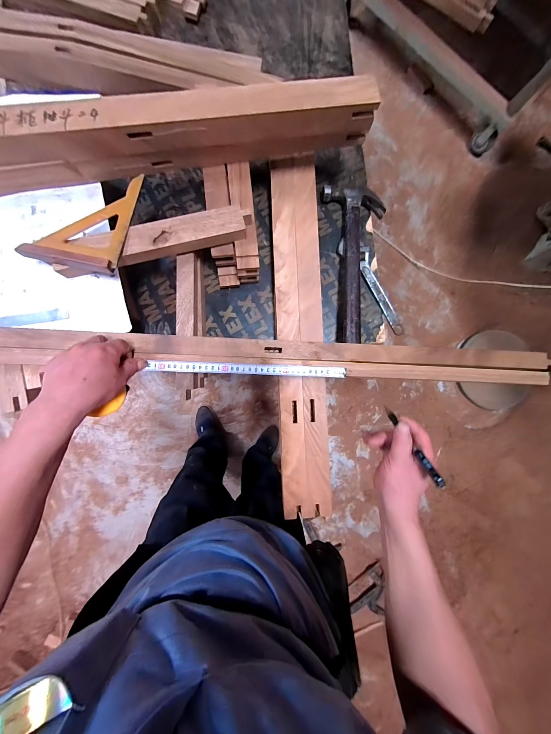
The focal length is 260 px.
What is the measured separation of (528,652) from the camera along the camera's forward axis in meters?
1.178

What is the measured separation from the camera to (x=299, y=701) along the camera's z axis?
7.56 inches

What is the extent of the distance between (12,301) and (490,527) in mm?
1869

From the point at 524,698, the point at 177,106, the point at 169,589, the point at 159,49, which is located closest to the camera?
the point at 169,589

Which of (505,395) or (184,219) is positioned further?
(505,395)

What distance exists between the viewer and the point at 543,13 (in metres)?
1.278

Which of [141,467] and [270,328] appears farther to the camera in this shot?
[141,467]

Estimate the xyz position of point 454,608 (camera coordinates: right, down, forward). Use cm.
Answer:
(86.7, 116.9, 124.1)

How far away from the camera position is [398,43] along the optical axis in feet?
4.305

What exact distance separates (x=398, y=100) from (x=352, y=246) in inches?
58.47

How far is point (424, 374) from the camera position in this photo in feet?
1.480

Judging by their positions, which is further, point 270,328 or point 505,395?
point 505,395

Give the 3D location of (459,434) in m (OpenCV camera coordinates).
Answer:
(0.909, 0.332, 1.265)

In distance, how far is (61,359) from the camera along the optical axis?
0.324 m

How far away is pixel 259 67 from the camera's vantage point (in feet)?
1.775

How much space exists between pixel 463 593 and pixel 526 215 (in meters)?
1.780

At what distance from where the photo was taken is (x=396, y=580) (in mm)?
326

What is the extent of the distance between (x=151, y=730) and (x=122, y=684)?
0.048 m

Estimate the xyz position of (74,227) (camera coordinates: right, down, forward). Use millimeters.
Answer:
(-325, -225, 414)

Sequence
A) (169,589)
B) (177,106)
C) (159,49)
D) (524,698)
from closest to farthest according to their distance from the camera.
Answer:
(169,589), (177,106), (159,49), (524,698)

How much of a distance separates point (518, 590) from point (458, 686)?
145.2cm

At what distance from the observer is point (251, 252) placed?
46.4 centimetres

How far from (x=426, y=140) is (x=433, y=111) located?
16.8 centimetres
